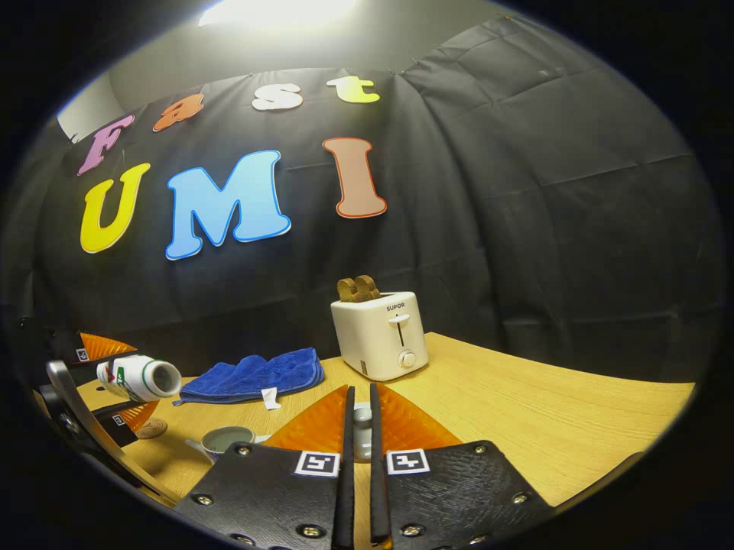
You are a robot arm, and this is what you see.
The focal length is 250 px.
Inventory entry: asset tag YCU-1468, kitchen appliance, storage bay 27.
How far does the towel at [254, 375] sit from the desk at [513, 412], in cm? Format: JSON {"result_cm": 45.7}
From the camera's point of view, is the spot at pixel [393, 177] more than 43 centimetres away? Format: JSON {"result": true}
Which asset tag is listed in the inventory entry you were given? The asset tag listed is YCU-1468.
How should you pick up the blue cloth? Pinch a raised fold gently, then lift.
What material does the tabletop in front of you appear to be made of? Wood
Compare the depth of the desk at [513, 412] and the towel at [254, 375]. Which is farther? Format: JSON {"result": "towel"}
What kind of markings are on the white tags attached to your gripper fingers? The tags have black-and-white square fiducial patterns on them.
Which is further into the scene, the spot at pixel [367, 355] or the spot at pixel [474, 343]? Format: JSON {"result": "spot at pixel [474, 343]"}
